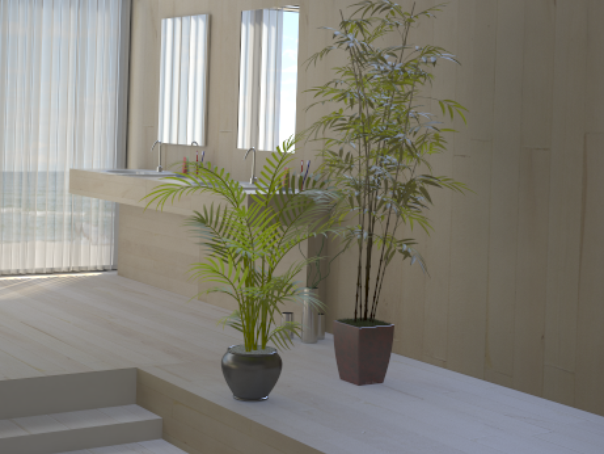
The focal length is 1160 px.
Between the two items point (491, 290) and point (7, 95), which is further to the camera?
point (7, 95)

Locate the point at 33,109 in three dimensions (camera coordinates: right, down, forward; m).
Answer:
(-1.89, -0.82, 8.08)

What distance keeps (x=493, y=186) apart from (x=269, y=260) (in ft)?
3.97

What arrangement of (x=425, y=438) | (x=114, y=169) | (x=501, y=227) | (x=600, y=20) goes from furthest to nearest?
(x=114, y=169) > (x=501, y=227) > (x=600, y=20) > (x=425, y=438)

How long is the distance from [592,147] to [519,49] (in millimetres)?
618

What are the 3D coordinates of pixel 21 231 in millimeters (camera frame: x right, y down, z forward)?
(-1971, 32, 8123)

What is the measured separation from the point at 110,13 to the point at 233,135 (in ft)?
5.42

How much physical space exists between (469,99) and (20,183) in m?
3.75

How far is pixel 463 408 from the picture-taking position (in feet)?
16.3

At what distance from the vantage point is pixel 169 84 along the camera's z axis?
7973 millimetres

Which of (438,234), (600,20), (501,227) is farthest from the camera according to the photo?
(438,234)

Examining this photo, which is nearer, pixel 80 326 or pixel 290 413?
pixel 290 413

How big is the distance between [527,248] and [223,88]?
111 inches

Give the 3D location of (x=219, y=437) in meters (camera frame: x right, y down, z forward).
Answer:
(-0.34, 0.86, 4.85)

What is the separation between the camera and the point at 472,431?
15.1 feet

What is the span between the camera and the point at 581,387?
5.02 m

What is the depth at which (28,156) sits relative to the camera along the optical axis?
8.04 meters

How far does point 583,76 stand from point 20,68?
441cm

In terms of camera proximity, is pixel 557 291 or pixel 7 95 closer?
pixel 557 291

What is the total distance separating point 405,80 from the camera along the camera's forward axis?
541cm

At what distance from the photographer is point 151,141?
8.27 m

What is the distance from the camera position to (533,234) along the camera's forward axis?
5.21 meters

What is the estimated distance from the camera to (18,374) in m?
5.23
